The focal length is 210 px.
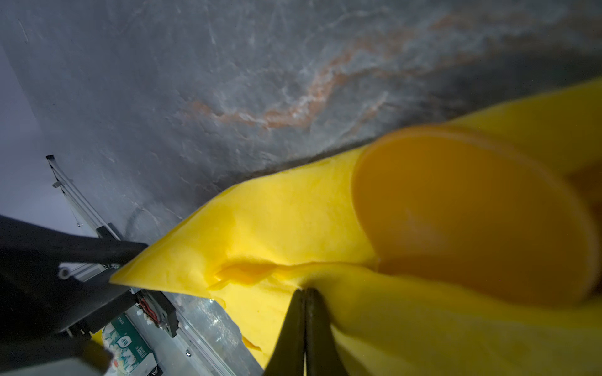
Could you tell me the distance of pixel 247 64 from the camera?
0.073m

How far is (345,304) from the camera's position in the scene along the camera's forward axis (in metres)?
0.074

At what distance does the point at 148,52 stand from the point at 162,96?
1.9cm

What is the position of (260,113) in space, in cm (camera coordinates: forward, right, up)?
(7.7, -1.6, 2.3)

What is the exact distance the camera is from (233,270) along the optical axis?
0.364ft

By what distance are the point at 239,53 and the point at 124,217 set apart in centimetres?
26.4

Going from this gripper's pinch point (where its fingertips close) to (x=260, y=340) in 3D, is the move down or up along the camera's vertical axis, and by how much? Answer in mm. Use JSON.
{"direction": "down", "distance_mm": 44}

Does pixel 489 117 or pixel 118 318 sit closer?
pixel 489 117

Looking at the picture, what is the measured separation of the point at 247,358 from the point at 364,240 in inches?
7.13

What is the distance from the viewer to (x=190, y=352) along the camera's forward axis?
0.288m

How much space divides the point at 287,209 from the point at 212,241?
0.048 meters

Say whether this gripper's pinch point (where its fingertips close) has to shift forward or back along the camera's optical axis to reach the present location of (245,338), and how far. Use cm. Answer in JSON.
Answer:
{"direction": "forward", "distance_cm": 5.1}

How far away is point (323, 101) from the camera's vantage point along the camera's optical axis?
0.062 m

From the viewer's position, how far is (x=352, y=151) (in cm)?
6.2

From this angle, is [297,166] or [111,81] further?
[111,81]

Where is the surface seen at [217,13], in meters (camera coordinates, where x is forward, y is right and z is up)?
(0.072, -0.030, 0.054)

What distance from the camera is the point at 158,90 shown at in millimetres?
109

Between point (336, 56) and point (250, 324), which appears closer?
point (336, 56)

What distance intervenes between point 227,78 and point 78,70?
17.1 centimetres

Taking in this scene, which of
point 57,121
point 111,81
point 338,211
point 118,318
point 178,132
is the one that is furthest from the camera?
point 118,318

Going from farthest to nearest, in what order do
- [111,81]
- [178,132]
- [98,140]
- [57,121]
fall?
[57,121], [98,140], [111,81], [178,132]

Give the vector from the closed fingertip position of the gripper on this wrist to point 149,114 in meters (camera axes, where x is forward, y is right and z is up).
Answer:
(0.030, -0.090, 0.087)

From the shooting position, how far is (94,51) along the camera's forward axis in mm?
135

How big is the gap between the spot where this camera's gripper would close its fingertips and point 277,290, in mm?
12

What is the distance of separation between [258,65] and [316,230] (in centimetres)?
5.6

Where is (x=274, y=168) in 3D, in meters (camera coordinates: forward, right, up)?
(0.083, -0.011, 0.005)

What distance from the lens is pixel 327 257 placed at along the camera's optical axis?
7.6cm
